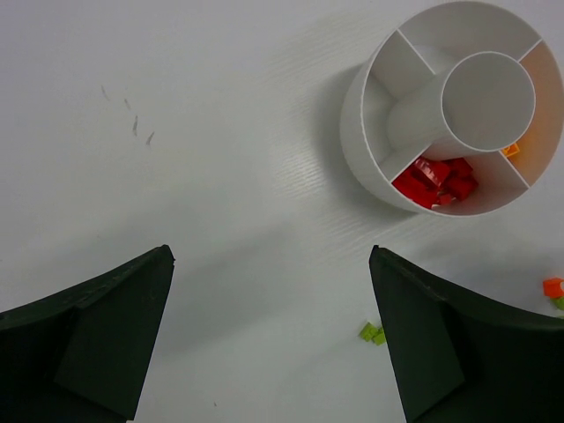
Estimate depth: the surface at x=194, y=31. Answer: Judging by eye, the surface at x=194, y=31 is 310 millimetres from the camera.
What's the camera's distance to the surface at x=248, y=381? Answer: Judging by eye, the surface at x=248, y=381 is 333 millimetres from the camera.
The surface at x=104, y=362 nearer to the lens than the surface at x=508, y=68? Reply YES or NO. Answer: YES
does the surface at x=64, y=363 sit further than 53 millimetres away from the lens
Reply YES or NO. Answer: YES
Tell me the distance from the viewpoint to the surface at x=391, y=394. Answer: Looking through the camera, the surface at x=391, y=394 is about 345 millimetres away.
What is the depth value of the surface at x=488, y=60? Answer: Relative to the camera, the surface at x=488, y=60 sits at a depth of 219 millimetres.
